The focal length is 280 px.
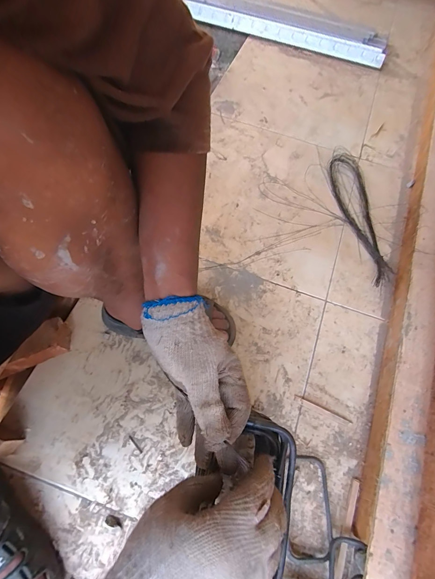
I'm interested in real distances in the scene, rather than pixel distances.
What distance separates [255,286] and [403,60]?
1.136m

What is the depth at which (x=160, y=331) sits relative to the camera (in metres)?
0.254

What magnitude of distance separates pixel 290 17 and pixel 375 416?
148.0 cm

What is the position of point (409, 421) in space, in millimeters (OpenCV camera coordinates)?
(326, 225, 444)

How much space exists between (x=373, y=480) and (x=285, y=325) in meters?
0.307

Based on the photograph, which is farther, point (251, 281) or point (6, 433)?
point (251, 281)

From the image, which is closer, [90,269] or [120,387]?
[90,269]

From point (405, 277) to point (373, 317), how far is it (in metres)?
0.112

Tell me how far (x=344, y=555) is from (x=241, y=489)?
0.370 metres

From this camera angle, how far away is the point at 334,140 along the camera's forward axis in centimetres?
89.0

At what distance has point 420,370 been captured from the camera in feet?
1.593

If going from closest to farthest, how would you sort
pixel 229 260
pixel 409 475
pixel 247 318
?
pixel 409 475 < pixel 247 318 < pixel 229 260

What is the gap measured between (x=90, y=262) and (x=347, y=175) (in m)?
0.769

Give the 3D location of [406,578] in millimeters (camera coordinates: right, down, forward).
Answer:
(263, 403, 346)

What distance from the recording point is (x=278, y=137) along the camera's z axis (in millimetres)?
878

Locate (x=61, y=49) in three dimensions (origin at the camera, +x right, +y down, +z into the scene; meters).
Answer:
(-0.078, -0.119, 0.157)

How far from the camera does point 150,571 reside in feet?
0.570

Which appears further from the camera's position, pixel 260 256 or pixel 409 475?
pixel 260 256

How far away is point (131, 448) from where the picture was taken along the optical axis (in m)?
0.479

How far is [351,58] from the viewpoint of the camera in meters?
1.055

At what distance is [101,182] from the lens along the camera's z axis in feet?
0.652

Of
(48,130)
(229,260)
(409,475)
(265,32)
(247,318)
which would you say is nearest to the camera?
(48,130)

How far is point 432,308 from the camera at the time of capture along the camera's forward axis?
21.46 inches
